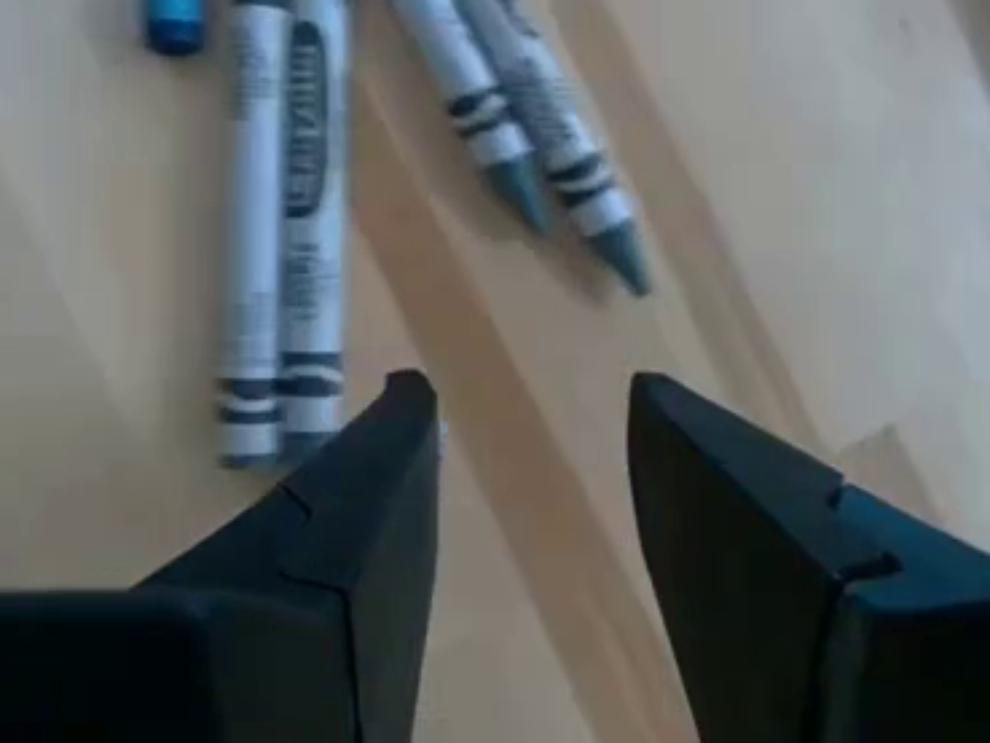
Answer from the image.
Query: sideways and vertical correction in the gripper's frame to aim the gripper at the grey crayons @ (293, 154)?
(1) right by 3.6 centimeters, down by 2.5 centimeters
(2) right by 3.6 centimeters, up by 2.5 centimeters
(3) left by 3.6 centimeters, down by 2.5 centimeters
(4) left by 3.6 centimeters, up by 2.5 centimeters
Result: 4
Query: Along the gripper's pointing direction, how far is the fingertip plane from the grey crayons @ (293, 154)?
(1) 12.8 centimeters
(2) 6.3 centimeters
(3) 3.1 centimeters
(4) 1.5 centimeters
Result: 3
